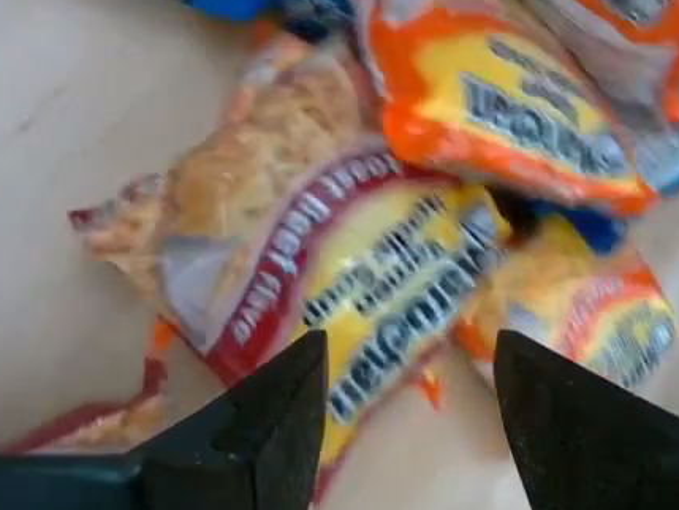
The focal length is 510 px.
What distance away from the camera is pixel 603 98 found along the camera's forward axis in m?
0.228

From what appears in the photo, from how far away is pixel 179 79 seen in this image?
0.215 m

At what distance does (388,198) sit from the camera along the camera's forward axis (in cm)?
17.2

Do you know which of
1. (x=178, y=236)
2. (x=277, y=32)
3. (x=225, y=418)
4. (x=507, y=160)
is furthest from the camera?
(x=277, y=32)

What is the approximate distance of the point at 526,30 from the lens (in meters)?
0.208

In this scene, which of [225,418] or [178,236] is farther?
[178,236]

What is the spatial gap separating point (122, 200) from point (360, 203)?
0.075 m

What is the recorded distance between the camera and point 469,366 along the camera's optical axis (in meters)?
0.254

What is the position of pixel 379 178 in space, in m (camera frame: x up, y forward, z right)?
(0.026, 0.173, 0.014)

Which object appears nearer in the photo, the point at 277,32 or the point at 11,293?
the point at 11,293

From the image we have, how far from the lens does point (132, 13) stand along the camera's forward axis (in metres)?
0.211

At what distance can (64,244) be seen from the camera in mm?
184

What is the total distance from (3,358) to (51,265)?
3.4cm

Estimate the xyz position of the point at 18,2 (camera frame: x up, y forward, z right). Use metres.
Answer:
(0.093, 0.192, -0.118)

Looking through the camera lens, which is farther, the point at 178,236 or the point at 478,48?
the point at 478,48

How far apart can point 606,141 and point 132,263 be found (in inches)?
7.46

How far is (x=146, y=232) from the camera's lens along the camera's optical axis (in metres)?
0.155

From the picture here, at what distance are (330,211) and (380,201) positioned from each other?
0.062ft

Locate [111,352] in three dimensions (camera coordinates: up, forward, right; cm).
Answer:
(-3.5, 18.4, -8.1)

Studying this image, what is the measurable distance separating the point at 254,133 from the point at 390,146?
0.148ft

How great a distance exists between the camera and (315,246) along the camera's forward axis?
0.157m

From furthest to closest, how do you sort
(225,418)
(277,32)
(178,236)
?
(277,32) → (178,236) → (225,418)

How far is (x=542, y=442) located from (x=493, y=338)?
15.4 centimetres
